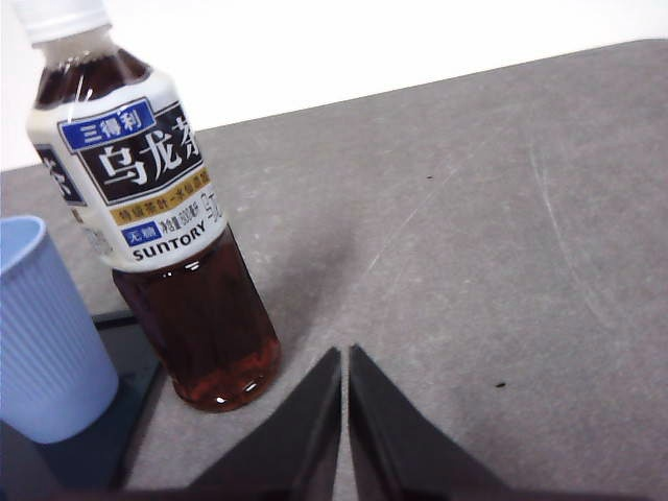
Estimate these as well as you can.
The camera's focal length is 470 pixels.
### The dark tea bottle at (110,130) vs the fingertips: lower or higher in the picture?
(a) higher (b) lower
a

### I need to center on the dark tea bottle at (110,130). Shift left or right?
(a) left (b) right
a

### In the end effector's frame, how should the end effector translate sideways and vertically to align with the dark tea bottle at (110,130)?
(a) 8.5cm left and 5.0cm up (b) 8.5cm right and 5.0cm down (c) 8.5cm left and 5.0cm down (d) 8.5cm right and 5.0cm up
a

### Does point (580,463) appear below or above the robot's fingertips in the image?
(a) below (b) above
a

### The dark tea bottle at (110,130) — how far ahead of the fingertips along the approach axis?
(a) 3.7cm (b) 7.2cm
b

